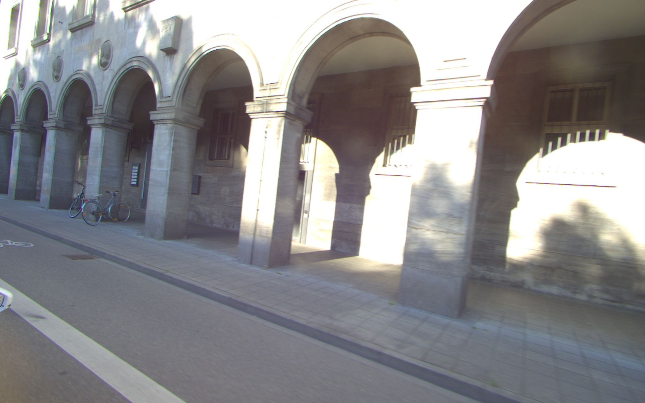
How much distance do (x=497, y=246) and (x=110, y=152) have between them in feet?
38.0

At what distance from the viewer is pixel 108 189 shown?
423 inches

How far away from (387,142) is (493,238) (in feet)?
11.9

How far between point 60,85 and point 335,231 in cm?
1164

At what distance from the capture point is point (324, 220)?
10.1 meters

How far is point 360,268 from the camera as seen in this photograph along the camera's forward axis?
25.1 ft

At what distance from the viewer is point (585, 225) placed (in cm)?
681

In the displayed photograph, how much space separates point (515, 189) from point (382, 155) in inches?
132

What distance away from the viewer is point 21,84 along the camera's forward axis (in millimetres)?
14341

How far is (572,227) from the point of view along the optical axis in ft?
22.7

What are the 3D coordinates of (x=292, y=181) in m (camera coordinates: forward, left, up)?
(7.09, 0.67, 0.60)

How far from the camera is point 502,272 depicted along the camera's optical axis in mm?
7525

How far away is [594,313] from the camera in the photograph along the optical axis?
19.4 ft

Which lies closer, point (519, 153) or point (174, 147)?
point (519, 153)

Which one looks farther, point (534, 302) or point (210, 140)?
point (210, 140)

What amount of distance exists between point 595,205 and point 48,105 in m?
17.7

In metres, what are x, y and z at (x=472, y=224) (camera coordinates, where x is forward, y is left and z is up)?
(5.00, -2.24, -0.21)

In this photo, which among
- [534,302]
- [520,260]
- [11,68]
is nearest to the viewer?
[534,302]

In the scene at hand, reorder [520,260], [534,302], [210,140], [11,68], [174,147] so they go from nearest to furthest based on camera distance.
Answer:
[534,302]
[520,260]
[174,147]
[210,140]
[11,68]

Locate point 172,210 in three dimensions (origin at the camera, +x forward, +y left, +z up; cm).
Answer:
(875, 401, 1)

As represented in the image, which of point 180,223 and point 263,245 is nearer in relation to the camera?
point 263,245

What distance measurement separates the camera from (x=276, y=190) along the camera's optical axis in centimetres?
670

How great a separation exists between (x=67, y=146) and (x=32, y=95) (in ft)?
11.6
